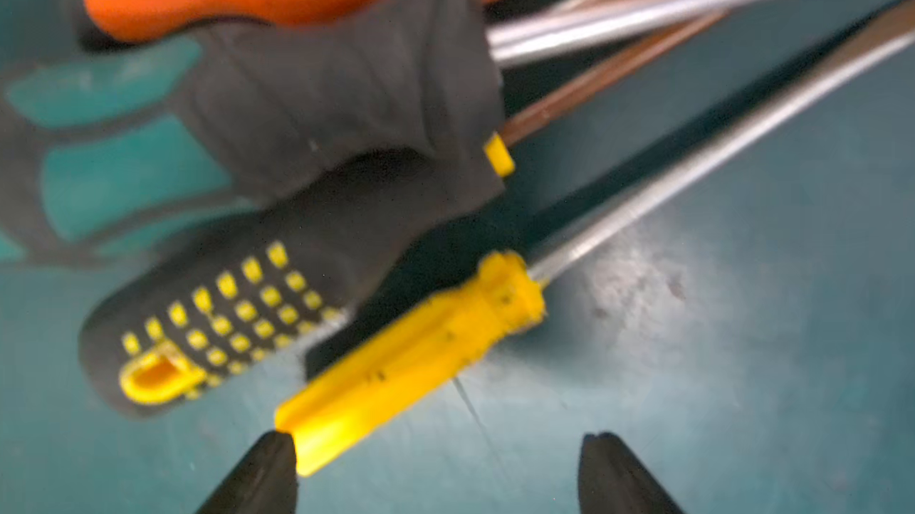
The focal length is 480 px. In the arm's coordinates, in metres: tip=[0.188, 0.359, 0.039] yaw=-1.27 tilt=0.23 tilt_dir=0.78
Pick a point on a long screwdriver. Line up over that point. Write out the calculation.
Long screwdriver: pixel (443, 334)
Where the gripper would land: (432, 364)
Offset right in the picture ≈ 0.003 m
Offset up in the picture ≈ 0.021 m
Picture right, in the arm's axes = (cos(yaw), sin(yaw)) = (cos(-1.27), sin(-1.27)) = (0.296, -0.955)
Picture up, in the arm's axes = (-sin(yaw), cos(yaw)) = (0.955, 0.296)
Move = offset right × picture right + offset up × picture up = 0.003 × (0.296, -0.955) + 0.021 × (0.955, 0.296) = (0.021, 0.003) m
Goal = tip + move = (0.188, 0.359) + (0.021, 0.003) = (0.209, 0.362) m
Length of the move = √(0.021² + 0.003²) = 0.021 m
Lined up before the move (within 0.02 m)? 0.021 ≥ 0.02, so no
